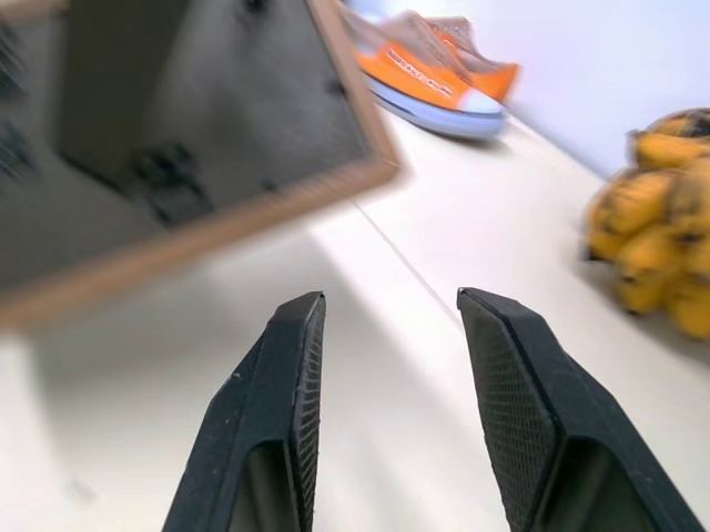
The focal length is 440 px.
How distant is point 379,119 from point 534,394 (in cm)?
13.8

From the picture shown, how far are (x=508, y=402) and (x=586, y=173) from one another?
0.57 meters

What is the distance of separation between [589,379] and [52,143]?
0.18 metres

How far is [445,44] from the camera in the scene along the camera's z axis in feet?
1.78

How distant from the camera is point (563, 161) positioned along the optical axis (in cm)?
56.2

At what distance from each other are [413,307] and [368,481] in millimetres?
121

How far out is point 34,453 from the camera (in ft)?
0.56

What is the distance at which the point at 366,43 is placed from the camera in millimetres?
549

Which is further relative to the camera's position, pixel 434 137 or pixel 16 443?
pixel 434 137

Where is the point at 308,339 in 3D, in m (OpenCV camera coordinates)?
(-0.008, 0.013, 0.076)

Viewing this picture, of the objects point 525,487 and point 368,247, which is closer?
point 525,487

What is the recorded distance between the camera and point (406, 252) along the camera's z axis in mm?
334

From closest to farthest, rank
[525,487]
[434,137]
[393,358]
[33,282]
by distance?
[525,487] → [33,282] → [393,358] → [434,137]

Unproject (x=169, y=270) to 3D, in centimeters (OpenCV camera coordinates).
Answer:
(-6.7, 0.1, 16.0)

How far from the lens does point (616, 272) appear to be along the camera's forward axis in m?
0.34

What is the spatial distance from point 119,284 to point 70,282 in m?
0.02

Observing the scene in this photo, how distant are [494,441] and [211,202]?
12.7 centimetres

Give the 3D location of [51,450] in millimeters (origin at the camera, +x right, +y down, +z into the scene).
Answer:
(-121, 74, 173)

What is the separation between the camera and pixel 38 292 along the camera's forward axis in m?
0.15

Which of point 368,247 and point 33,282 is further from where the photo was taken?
point 368,247

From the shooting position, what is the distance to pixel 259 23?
17.4 cm

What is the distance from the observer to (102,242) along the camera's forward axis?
0.510 ft

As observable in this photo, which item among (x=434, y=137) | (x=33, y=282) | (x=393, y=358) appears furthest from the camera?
(x=434, y=137)
